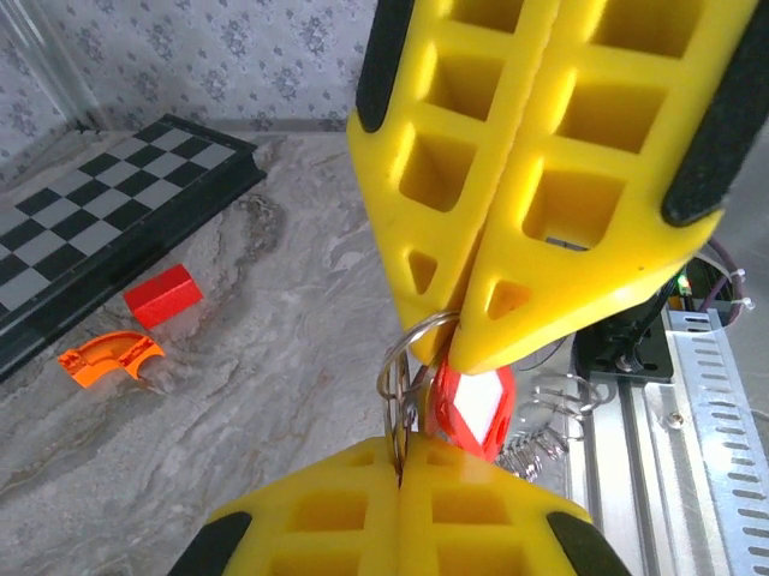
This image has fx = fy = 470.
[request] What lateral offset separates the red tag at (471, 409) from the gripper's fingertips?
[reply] right 1.4 centimeters
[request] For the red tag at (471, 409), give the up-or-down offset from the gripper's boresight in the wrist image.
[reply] up 1.2 centimeters
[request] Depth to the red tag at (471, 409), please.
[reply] 9.0 centimeters
